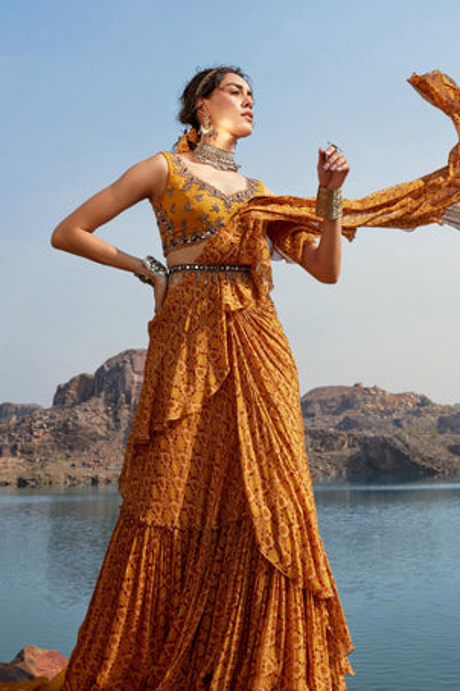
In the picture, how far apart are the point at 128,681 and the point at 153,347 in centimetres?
124

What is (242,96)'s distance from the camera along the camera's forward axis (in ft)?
11.2

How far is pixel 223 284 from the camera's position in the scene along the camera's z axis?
3161 millimetres

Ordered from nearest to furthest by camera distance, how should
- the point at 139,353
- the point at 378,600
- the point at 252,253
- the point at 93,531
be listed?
the point at 252,253 → the point at 378,600 → the point at 93,531 → the point at 139,353

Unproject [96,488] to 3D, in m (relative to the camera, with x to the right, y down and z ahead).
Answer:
(-6.99, 7.47, 42.32)

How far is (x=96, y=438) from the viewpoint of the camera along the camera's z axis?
56953 millimetres

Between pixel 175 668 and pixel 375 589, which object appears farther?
pixel 375 589

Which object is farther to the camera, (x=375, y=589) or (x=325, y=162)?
(x=375, y=589)

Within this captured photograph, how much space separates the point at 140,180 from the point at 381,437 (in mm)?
46428

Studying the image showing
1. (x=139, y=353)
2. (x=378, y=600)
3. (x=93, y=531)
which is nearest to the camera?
(x=378, y=600)

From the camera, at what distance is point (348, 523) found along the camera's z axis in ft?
71.9

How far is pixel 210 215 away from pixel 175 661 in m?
1.66

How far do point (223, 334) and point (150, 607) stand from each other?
1033 millimetres

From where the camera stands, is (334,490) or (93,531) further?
(334,490)

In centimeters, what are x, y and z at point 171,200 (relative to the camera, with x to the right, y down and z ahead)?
(-24, -60, 322)

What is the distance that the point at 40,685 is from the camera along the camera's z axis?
3426 mm

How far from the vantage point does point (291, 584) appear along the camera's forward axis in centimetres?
276

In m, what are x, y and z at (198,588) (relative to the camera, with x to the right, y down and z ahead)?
(-0.11, 0.86, 2.88)

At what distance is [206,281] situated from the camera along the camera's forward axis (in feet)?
10.5

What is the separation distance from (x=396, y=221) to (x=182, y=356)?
113 centimetres

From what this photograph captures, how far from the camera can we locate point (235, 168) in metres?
3.41

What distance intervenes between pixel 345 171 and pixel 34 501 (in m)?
32.1

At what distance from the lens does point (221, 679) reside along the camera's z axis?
269 centimetres
